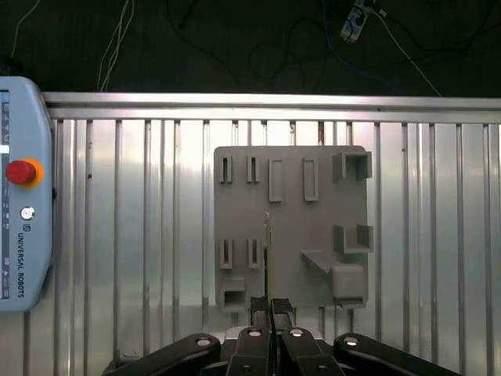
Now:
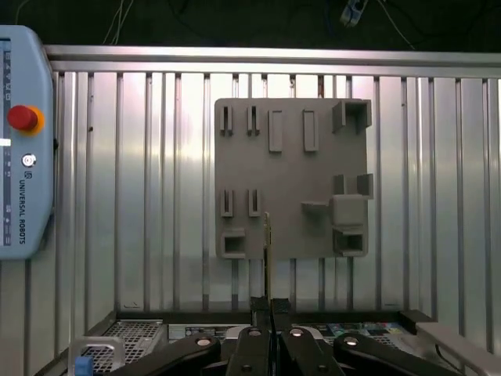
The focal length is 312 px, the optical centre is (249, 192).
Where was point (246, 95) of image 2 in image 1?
[245, 142]
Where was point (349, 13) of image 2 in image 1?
[349, 28]
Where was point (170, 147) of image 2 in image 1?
[169, 195]
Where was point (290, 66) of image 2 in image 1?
[290, 113]
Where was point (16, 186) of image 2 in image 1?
[14, 239]
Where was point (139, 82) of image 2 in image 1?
[138, 129]
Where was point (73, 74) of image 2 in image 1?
[71, 121]
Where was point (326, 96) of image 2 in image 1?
[326, 143]
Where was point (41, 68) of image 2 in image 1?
[40, 120]
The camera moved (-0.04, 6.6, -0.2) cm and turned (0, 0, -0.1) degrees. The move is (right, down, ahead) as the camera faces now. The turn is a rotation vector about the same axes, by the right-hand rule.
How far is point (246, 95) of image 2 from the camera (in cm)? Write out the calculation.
Match in image 1: (245, 142)
Lens distortion: small
With the camera's turn undone = (245, 142) rotated by (0, 0, 0.1) degrees = (245, 142)
Disparity in y = 142 - 95 = 47 px
Pixels from centre = 142 - 192 = -50 px
Depth = (focal length * move down - pixels from centre * move ahead) / disparity = (312 * 6.6 - (-50) * (-0.2)) / 47 = (2059.2 - 10) / 47 = 2049.2 / 47 = 43.6 cm
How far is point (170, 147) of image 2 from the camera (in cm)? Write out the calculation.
Match in image 1: (169, 195)
Lens distortion: small
With the camera's turn undone = (169, 195) rotated by (0, 0, 0.1) degrees = (169, 195)
Disparity in y = 195 - 147 = 48 px
Pixels from centre = 195 - 192 = 3 px
Depth = (focal length * move down - pixels from centre * move ahead) / disparity = (312 * 6.6 - 3 * (-0.2)) / 48 = (2059.2 - (-0.6)) / 48 = 2059.8 / 48 = 42.9 cm
